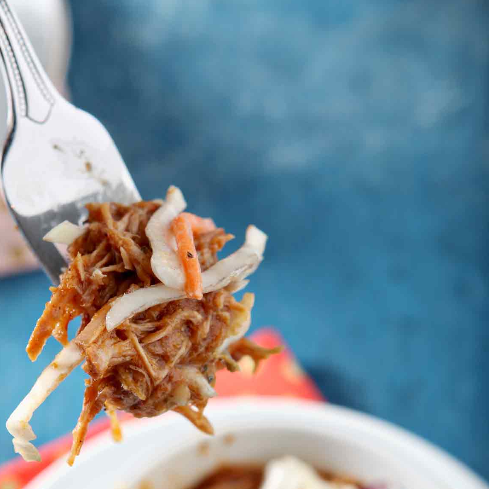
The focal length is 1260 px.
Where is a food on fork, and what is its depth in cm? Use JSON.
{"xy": [142, 316], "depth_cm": 25.7}
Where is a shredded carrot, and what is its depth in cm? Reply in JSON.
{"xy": [188, 256], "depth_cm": 25.3}
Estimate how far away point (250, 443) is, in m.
0.341
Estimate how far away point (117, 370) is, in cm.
25.3
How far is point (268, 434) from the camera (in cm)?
34.0
